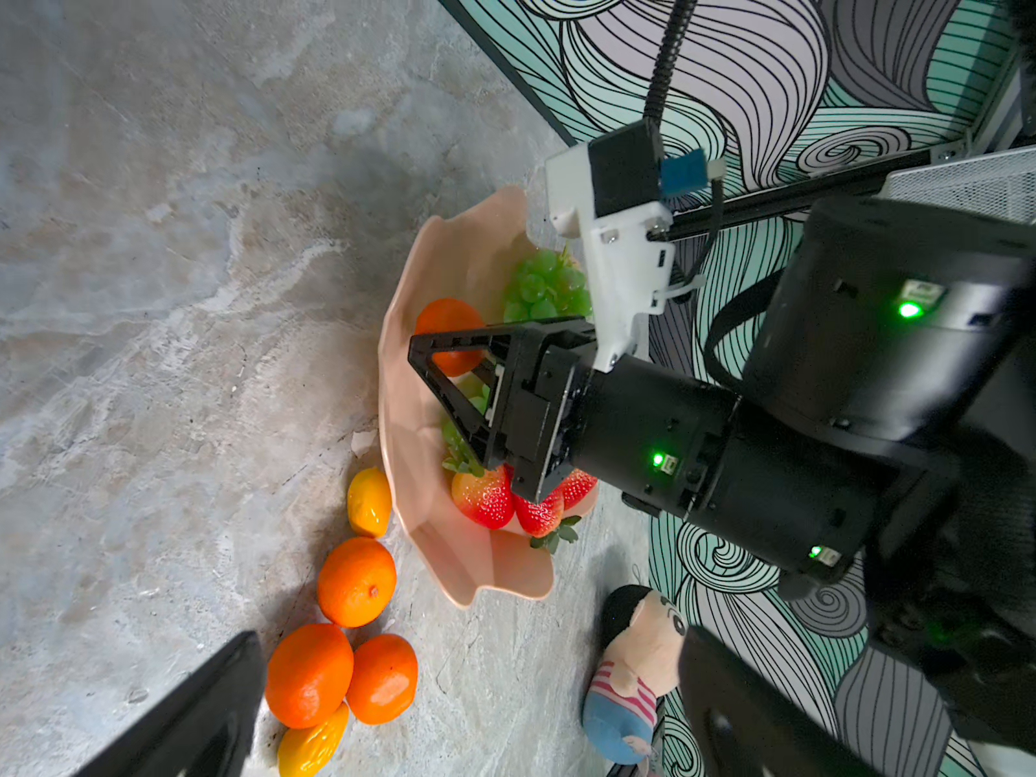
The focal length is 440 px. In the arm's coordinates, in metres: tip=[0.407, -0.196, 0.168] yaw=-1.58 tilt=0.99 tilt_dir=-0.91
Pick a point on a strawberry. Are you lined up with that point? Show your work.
Strawberry: at (480, 495)
Going straight down, the gripper lands at: (194, 543)
Offset right in the image ≈ 0.151 m
Offset up in the image ≈ 0.008 m
Image right, in the arm's axes = (cos(yaw), sin(yaw)) = (cos(-1.58), sin(-1.58)) = (-0.009, -1.000)
Image up, in the arm's axes = (-sin(yaw), cos(yaw)) = (1.000, -0.009)
Move = offset right × image right + offset up × image up = 0.151 × (-0.009, -1.000) + 0.008 × (1.000, -0.009) = (0.007, -0.151) m
New position = tip + move = (0.407, -0.196) + (0.007, -0.151) = (0.414, -0.347) m
Length of the move = √(0.007² + (-0.151)²) = 0.151 m
Lined up (within 0.02 m)? 0.151 ≥ 0.02, so no
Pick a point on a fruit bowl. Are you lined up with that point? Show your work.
Fruit bowl: at (463, 543)
Going straight down, the gripper lands at: (194, 543)
Offset right in the image ≈ 0.151 m
Offset up in the image ≈ -0.023 m
Image right, in the arm's axes = (cos(yaw), sin(yaw)) = (cos(-1.58), sin(-1.58)) = (-0.009, -1.000)
Image up, in the arm's axes = (-sin(yaw), cos(yaw)) = (1.000, -0.009)
Move = offset right × image right + offset up × image up = 0.151 × (-0.009, -1.000) + (-0.023) × (1.000, -0.009) = (-0.024, -0.151) m
New position = tip + move = (0.407, -0.196) + (-0.024, -0.151) = (0.383, -0.347) m
Length of the move = √((-0.024)² + (-0.151)²) = 0.153 m
Lined up (within 0.02 m)? 0.153 ≥ 0.02, so no
